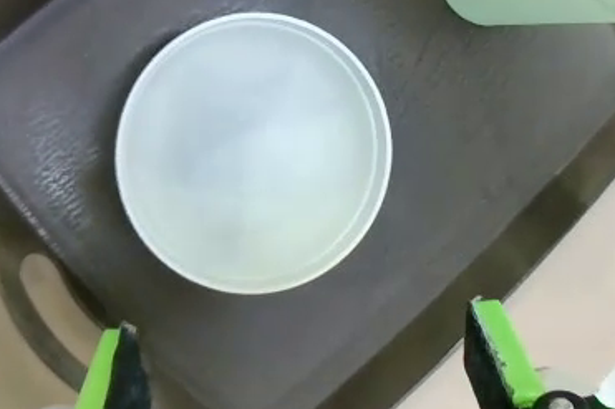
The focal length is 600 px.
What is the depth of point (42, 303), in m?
0.235
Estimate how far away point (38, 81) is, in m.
0.247
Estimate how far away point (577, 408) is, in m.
0.093
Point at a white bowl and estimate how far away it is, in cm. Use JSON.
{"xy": [254, 138], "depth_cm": 27.9}
